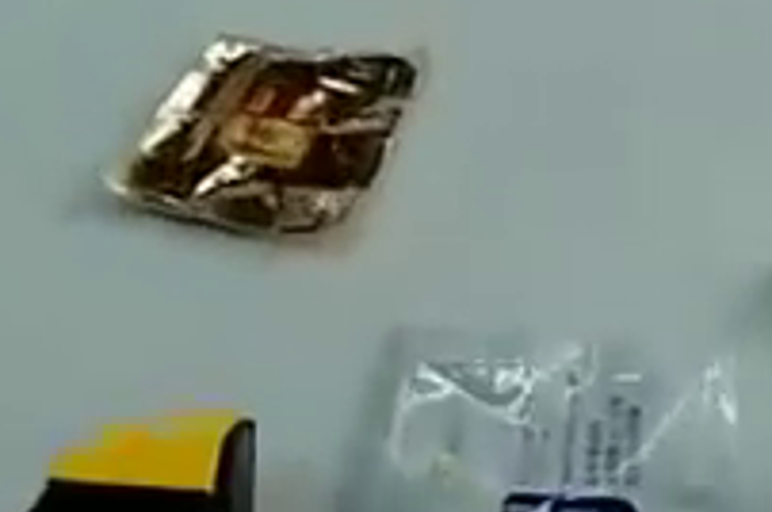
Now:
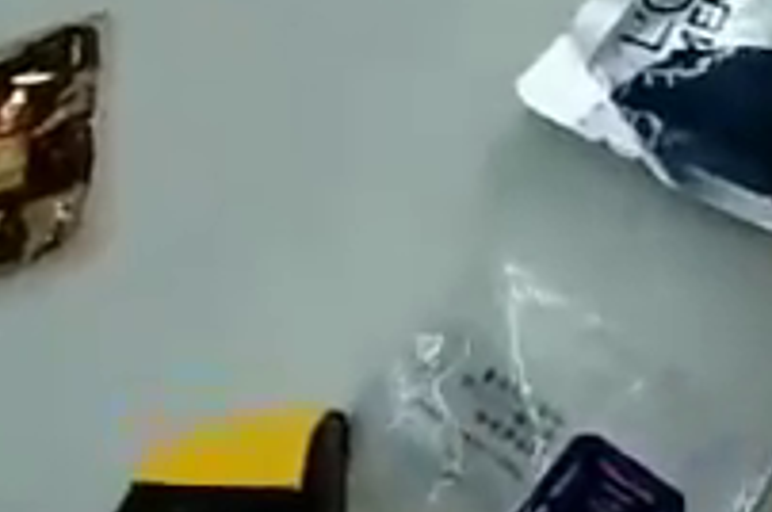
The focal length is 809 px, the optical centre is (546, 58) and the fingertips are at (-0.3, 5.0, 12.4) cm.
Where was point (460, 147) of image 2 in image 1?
[721, 275]
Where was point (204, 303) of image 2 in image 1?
[435, 325]
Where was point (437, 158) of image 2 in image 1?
[696, 278]
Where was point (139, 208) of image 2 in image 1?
[402, 225]
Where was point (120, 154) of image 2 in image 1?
[398, 174]
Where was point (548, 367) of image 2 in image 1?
[693, 446]
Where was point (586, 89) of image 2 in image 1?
out of view
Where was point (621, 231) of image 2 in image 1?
out of view
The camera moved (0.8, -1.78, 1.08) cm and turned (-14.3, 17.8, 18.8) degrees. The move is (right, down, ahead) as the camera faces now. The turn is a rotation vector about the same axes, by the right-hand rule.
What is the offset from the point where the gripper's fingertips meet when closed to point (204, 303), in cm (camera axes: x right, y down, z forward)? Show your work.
Same point in image 1: (435, 325)
Lens distortion: too large to triangulate
Depth ≈ 13.4 cm
Right of the camera ≈ -6.3 cm
Down from the camera ≈ 4.5 cm
Offset = (right, down, depth) - fingertips = (-6.3, 4.5, 13.4) - (-0.3, 5.0, 12.4) = (-6.0, -0.5, 1.0) cm
Is that point where the fingertips would close? no
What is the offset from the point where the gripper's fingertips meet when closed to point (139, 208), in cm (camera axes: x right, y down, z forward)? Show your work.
Same point in image 1: (402, 225)
Lens distortion: too large to triangulate
Depth ≈ 14.5 cm
Right of the camera ≈ -8.1 cm
Down from the camera ≈ 3.0 cm
Offset = (right, down, depth) - fingertips = (-8.1, 3.0, 14.5) - (-0.3, 5.0, 12.4) = (-7.8, -2.0, 2.1) cm
Is that point where the fingertips would close? no
